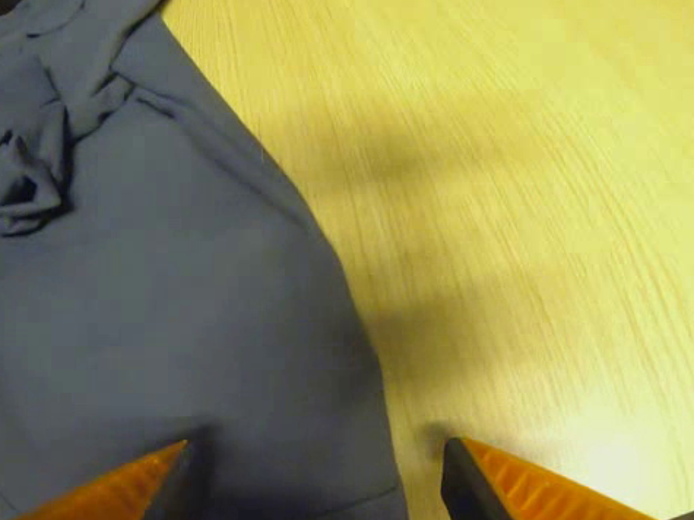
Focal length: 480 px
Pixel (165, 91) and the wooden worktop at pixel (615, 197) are 231 millimetres apart.
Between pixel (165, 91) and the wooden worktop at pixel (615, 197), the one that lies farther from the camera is pixel (165, 91).
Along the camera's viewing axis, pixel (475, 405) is 157 millimetres out.
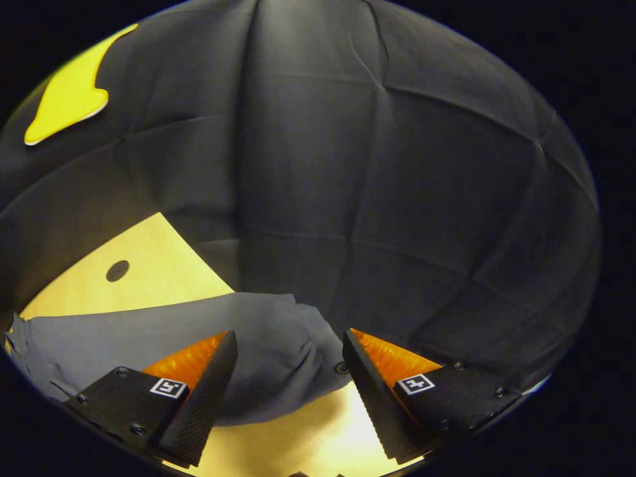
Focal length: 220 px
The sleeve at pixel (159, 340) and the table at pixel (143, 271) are 155 millimetres apart.
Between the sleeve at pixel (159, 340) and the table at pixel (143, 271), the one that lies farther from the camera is the table.
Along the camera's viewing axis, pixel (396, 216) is 439 millimetres out.
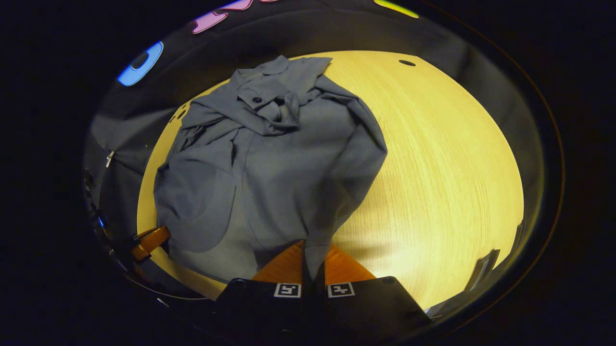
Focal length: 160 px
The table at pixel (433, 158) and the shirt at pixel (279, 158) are 201 millimetres apart.
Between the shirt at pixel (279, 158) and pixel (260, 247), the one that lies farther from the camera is the shirt at pixel (279, 158).
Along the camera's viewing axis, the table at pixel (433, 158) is 150 millimetres out.
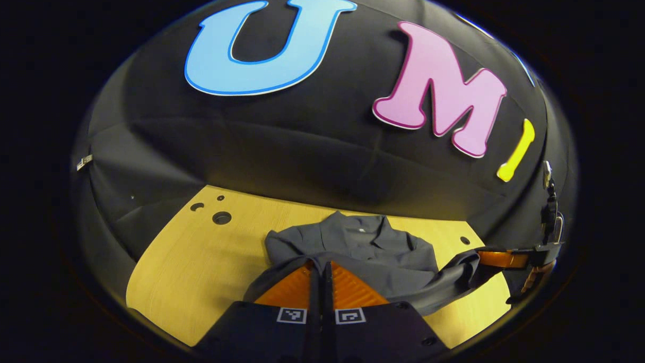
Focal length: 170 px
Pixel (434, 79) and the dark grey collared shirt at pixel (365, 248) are 487 millimetres apart.
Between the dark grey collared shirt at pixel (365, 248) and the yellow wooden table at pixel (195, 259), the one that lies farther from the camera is the dark grey collared shirt.
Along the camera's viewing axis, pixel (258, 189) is 460 millimetres out.
